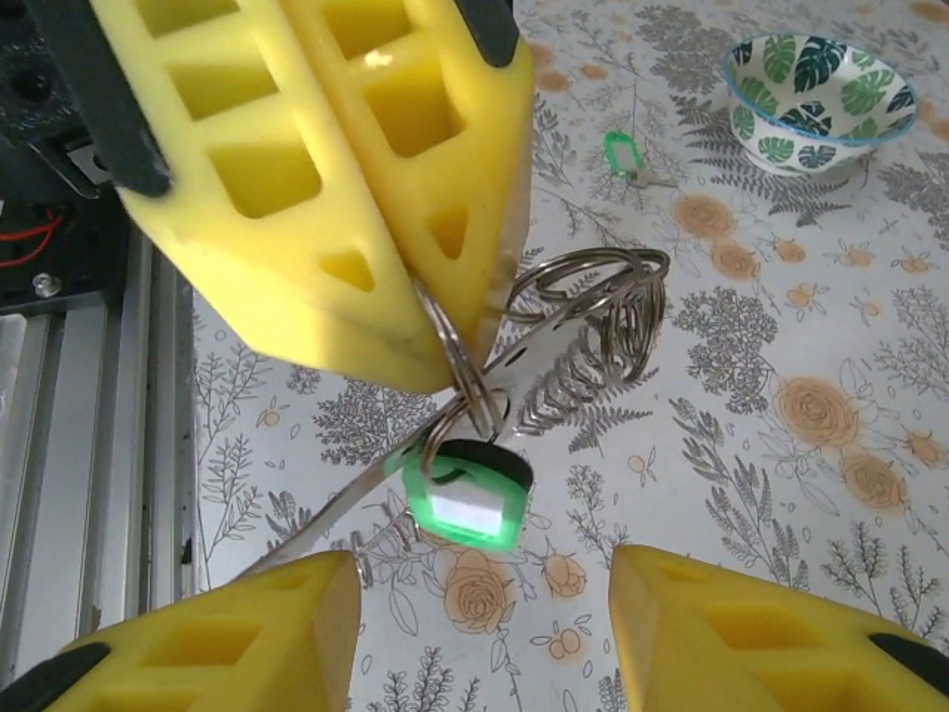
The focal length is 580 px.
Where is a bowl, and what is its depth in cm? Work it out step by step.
Pixel: (786, 149)
Edges: (730, 112), (911, 88)
Size in the image = √((911 - 730)² + (112 - 88)²) = 183 px
Physical size ≈ 11.9 cm
Depth = focal length · physical size / size in the image = 580 · 11.9 / 183 = 37.7 cm
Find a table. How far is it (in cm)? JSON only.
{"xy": [831, 447], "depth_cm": 28.8}
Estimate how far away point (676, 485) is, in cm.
27.4
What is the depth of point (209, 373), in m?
0.300
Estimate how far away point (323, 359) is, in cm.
7.4
